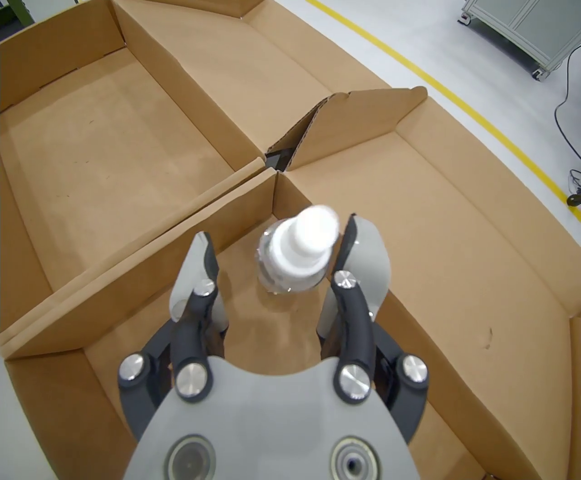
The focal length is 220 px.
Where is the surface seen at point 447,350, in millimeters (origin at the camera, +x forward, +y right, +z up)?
(133, 108, -76)

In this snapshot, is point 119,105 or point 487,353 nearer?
point 487,353

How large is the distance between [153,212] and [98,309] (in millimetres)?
101

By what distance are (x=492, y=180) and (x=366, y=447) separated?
33.0 centimetres

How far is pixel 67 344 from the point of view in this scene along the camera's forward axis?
150 mm

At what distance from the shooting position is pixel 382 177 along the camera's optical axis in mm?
207

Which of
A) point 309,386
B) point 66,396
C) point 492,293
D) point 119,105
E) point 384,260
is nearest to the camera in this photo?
point 309,386

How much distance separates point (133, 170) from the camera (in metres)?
0.228

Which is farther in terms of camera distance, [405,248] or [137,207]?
[137,207]

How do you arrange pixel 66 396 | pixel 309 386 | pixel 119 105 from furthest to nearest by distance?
pixel 119 105, pixel 66 396, pixel 309 386

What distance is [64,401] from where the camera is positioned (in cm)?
12.8

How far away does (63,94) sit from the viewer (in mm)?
254

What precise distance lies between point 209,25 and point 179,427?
40.5 centimetres

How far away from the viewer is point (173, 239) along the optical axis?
0.145 m

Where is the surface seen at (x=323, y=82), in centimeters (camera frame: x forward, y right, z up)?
(31.4, 6.3, 22.5)

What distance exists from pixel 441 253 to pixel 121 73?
42.5cm

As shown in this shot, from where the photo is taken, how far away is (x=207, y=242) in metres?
0.109

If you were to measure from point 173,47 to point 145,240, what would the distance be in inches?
7.82

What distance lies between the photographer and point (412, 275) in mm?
154

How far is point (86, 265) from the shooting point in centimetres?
19.4

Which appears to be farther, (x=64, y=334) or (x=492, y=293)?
(x=492, y=293)

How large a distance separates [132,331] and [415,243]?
24.7 centimetres

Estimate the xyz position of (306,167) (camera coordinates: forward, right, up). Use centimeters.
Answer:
(17.5, 1.9, 5.3)
